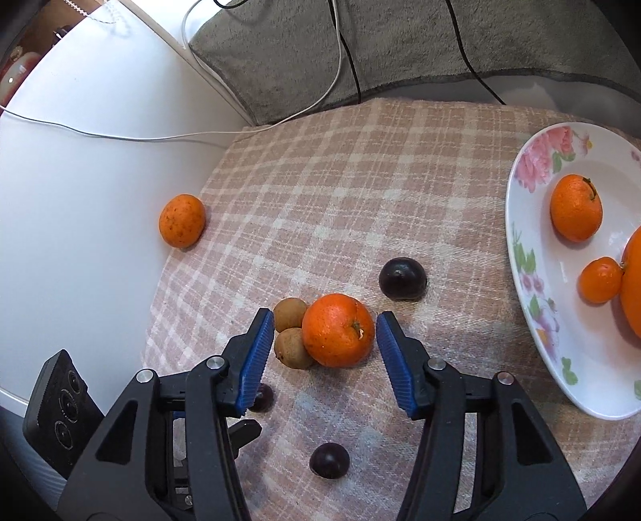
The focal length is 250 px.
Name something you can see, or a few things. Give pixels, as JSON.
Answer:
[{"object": "white flowered plate", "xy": [533, 305]}]

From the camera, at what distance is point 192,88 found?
11.13 inches

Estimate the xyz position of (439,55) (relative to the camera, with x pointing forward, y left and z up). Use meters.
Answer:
(0.159, -0.112, 0.189)

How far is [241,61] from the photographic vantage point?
0.25 m

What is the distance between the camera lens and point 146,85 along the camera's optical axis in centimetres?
22.6

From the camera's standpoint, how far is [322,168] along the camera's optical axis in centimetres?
22.6

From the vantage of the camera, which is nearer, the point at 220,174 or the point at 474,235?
the point at 474,235

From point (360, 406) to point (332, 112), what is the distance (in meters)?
0.29

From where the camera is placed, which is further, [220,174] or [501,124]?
[220,174]

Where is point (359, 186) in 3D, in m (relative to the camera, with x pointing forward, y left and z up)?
(0.194, -0.030, 0.054)

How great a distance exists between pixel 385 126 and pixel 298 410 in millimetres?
247

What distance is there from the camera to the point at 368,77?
8.80 inches

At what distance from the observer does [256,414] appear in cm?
14.8

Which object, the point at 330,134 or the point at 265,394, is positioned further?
the point at 330,134

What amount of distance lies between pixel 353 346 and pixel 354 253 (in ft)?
0.24

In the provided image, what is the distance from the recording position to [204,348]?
0.664 feet

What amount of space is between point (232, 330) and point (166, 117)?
1.042ft

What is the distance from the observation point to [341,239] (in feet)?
0.59
